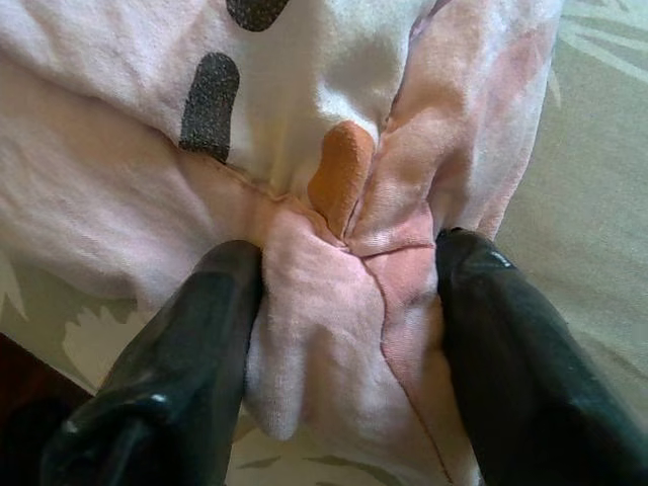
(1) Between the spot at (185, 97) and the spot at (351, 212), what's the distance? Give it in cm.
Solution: ~4.4 cm
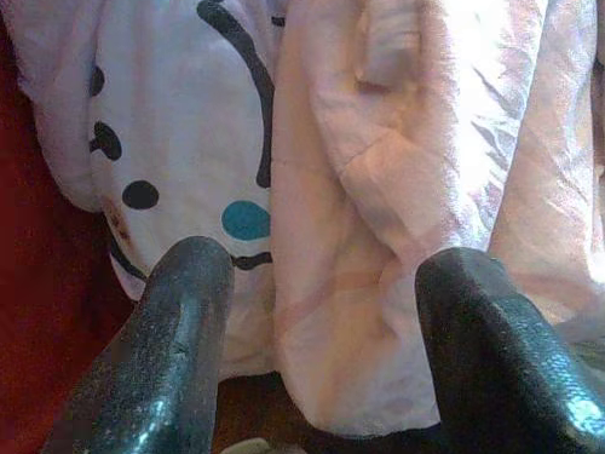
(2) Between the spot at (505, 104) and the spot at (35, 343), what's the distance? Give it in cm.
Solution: ~31.0 cm
